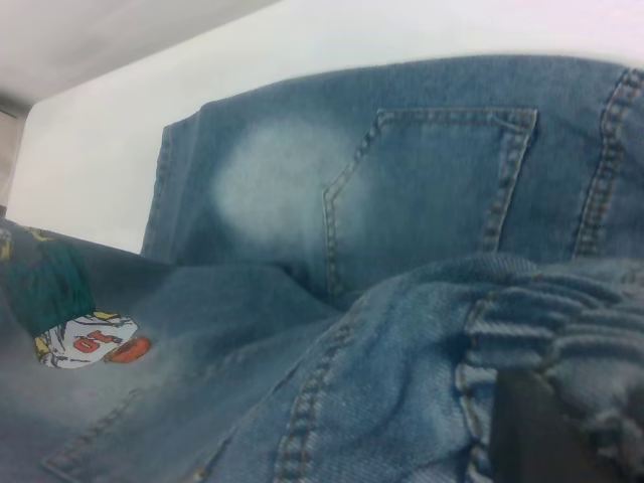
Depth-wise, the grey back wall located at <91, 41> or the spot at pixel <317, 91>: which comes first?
spot at pixel <317, 91>
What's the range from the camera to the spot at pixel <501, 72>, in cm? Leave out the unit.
35
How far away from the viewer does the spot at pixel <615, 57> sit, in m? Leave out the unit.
0.31
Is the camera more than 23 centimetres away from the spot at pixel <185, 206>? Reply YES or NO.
YES
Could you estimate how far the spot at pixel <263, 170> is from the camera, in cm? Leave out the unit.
45
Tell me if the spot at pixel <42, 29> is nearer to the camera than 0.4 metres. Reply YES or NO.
NO
